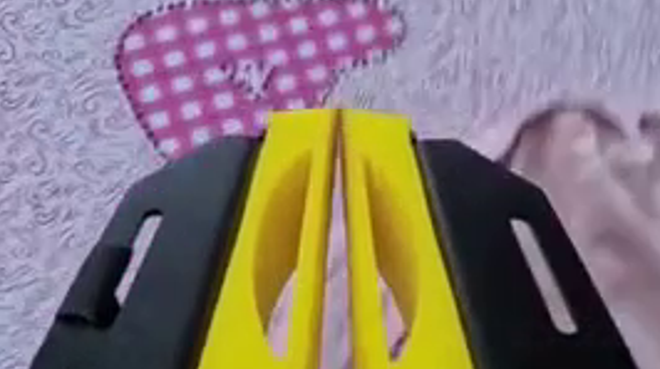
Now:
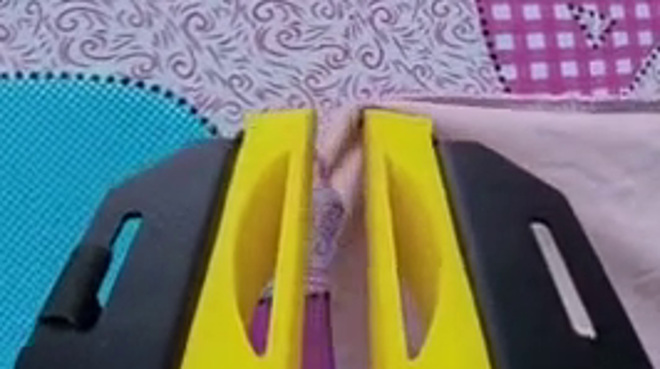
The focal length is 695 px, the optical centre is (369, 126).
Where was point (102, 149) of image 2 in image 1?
out of view
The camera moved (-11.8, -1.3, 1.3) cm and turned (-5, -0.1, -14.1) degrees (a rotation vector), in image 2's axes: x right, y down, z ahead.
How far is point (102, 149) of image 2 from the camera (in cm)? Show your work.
Match in image 1: out of view, so can't triangulate
Depth ≈ 19.4 cm
